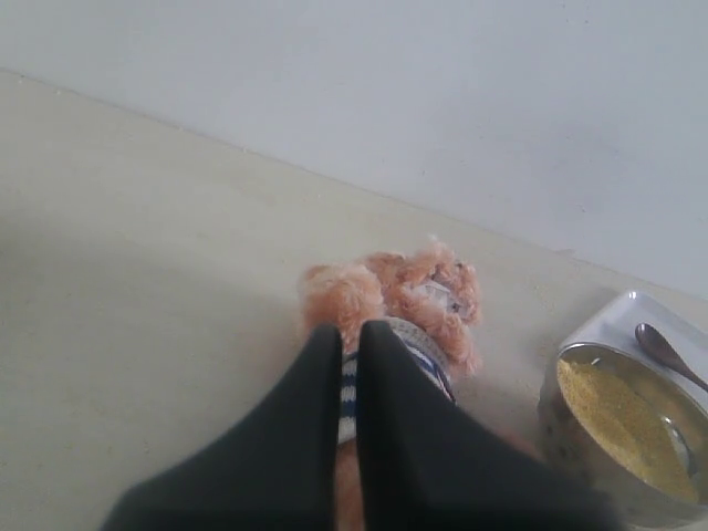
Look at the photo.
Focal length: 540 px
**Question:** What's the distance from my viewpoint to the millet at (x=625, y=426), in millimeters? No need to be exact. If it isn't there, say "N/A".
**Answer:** 424 mm

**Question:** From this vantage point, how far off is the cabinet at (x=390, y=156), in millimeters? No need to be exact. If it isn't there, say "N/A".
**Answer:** N/A

